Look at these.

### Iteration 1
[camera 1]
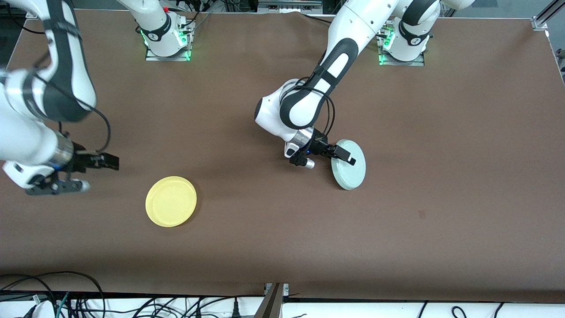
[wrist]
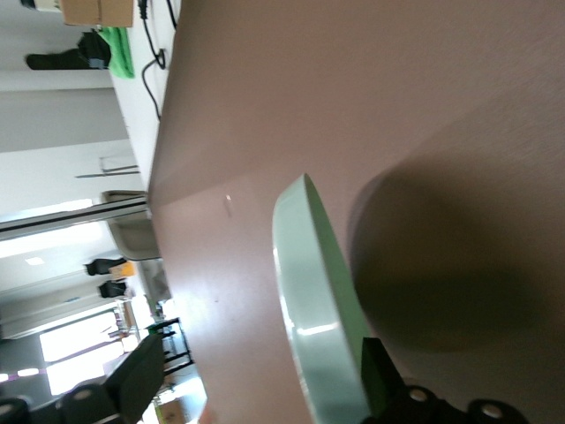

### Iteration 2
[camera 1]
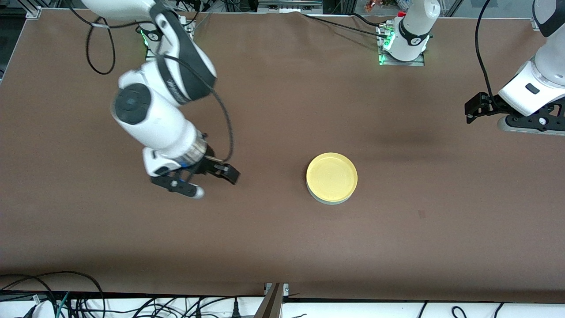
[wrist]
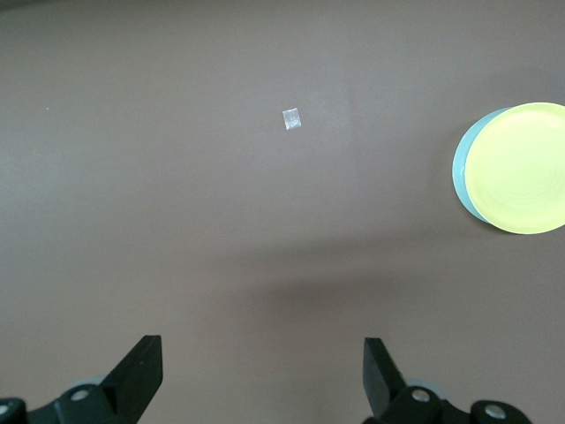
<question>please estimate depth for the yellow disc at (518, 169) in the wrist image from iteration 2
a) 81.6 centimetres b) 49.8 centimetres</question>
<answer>b</answer>
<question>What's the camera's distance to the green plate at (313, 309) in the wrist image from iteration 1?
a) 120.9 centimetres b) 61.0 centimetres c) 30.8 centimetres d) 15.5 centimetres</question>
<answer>d</answer>
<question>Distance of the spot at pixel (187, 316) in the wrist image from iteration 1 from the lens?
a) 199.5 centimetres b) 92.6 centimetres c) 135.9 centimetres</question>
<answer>b</answer>
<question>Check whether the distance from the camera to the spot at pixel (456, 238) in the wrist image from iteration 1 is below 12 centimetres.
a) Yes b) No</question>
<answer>b</answer>
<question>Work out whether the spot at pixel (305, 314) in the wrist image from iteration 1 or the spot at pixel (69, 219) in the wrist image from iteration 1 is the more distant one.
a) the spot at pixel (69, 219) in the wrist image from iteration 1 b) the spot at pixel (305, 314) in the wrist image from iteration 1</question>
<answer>a</answer>
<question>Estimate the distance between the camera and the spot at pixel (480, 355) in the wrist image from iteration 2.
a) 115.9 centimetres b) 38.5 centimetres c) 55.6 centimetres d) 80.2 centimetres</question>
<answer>c</answer>
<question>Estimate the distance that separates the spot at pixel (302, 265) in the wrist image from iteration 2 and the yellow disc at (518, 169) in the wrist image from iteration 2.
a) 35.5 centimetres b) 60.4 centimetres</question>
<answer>a</answer>
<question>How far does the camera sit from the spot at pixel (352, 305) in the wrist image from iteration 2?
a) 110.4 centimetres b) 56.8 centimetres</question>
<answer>b</answer>
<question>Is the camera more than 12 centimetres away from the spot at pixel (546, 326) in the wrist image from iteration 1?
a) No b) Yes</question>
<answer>b</answer>
